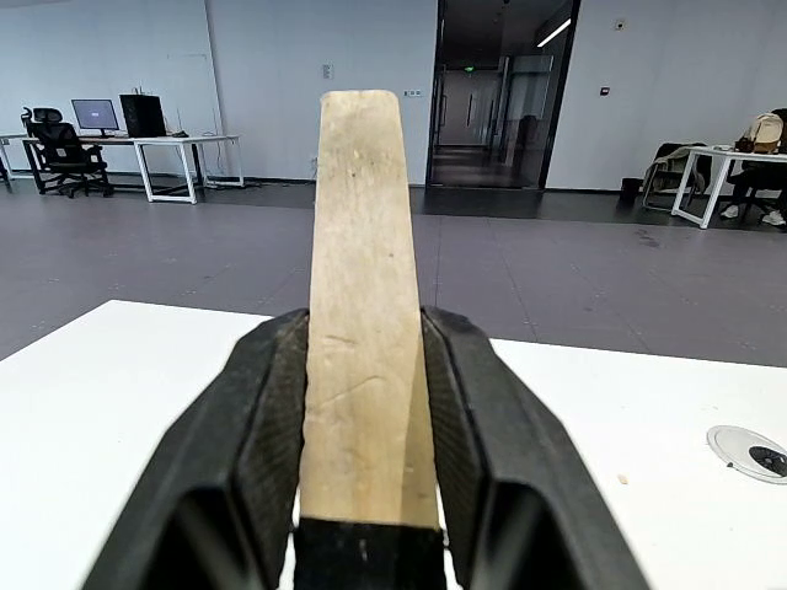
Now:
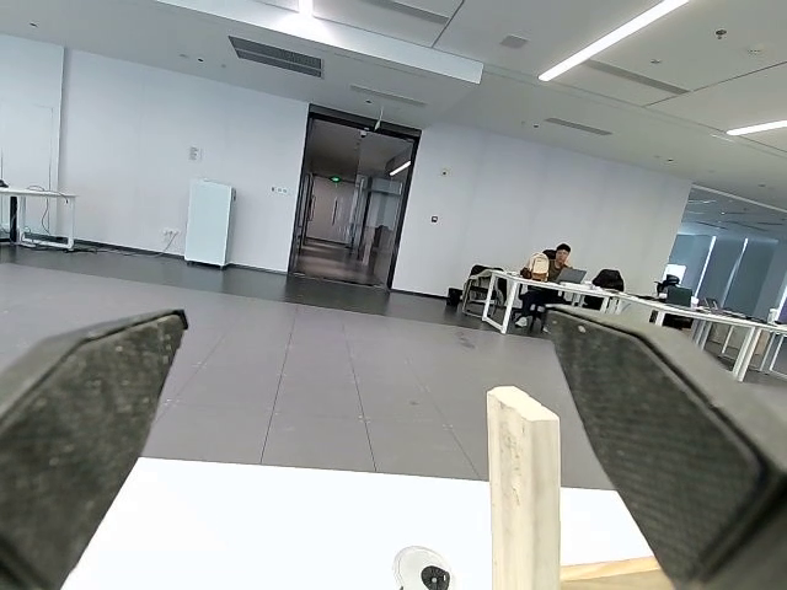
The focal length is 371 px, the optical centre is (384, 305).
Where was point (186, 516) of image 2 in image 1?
hidden
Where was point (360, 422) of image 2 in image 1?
[525, 328]
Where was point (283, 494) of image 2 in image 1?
[542, 365]
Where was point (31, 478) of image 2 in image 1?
on the gripper
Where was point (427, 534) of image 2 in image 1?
[737, 416]
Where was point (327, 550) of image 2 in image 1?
[618, 419]
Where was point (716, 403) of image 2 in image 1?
on the gripper
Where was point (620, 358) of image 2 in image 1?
on the gripper
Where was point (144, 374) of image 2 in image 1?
on the gripper
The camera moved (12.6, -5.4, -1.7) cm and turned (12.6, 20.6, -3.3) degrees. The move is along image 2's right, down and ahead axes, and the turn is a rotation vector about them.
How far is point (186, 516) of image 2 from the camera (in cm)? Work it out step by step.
Match in image 1: hidden, so can't triangulate
Estimated depth ≈ 35.9 cm
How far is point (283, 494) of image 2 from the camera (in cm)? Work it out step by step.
Match in image 1: (542, 365)
Lens distortion: small
With the camera's turn undone = (542, 365) rotated by (-12.6, -20.6, 3.3) degrees = (399, 451)
Parallax in x = 399 - 283 = 116 px
Pixels from centre = 399 - 384 = 15 px
Depth = (focal length · move right - pixels from centre · move ahead) / parallax = (371 · 12.6 - 15 · (-1.7)) / 116 = (4674.6 - (-25.5)) / 116 = 4700.1 / 116 = 40.5 cm
